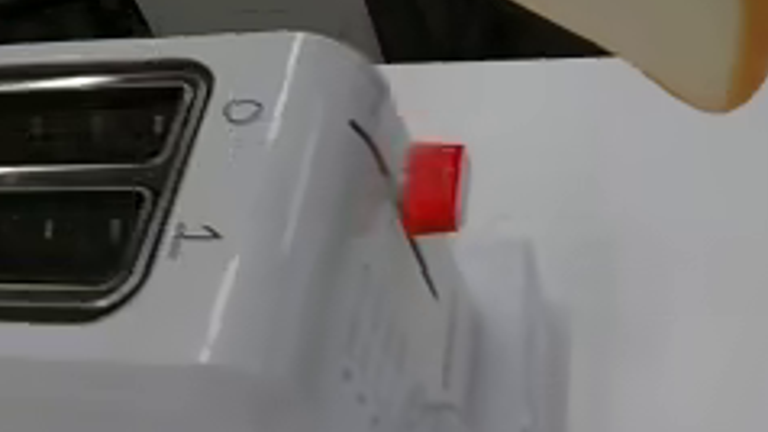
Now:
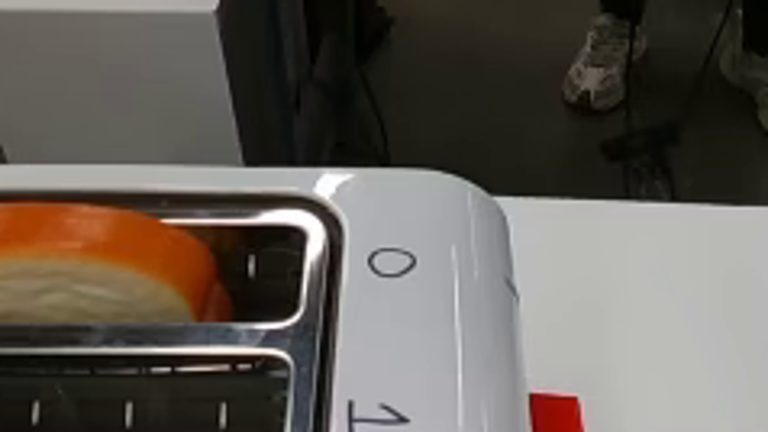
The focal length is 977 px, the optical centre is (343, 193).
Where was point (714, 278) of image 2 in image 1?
[737, 134]
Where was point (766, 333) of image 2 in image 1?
out of view
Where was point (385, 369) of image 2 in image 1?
[216, 196]
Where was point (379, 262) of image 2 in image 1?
[233, 111]
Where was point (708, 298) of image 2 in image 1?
[726, 153]
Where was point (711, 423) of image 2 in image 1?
[705, 271]
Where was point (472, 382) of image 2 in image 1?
[285, 204]
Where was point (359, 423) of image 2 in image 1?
[184, 239]
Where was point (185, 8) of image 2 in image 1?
out of view
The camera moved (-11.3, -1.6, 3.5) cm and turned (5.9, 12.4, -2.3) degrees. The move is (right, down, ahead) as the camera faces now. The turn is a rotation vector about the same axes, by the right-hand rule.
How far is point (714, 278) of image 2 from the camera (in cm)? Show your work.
Same point in image 1: (737, 134)
Lens distortion: small
With the camera's turn undone = (737, 134) rotated by (-5.9, -12.4, 2.3) degrees = (507, 246)
Parallax in x = 507 − 714 = -207 px
Pixels from centre = 507 − 343 = 164 px
Depth = (focal length × move right − pixels from centre × move ahead) ÷ parallax = (977 × (-11.3) − 164 × 3.5) ÷ (-207) = (-11040.1 − 574) ÷ (-207) = -11614.1 ÷ (-207) = 56.1 cm
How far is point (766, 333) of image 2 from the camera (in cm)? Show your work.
Same point in image 1: out of view, so can't triangulate
Depth by eye ≈ 53.0 cm
